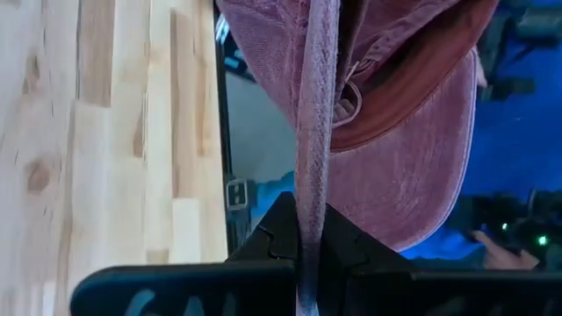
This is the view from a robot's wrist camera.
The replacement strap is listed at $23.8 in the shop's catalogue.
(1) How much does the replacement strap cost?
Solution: $23.8
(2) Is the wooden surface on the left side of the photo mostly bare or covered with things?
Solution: Mostly bare
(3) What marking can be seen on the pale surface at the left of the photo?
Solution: It has wood grain with darker knots and strips of different shades.
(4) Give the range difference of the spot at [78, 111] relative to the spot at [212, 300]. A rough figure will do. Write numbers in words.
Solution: thirty-two centimetres
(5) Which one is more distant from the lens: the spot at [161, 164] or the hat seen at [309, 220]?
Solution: the spot at [161, 164]
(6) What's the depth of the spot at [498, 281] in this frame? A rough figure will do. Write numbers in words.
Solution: four centimetres
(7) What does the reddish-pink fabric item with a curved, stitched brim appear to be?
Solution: It appears to be a cap or hat.
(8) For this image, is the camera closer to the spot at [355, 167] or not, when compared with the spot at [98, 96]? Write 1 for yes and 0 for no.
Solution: 1
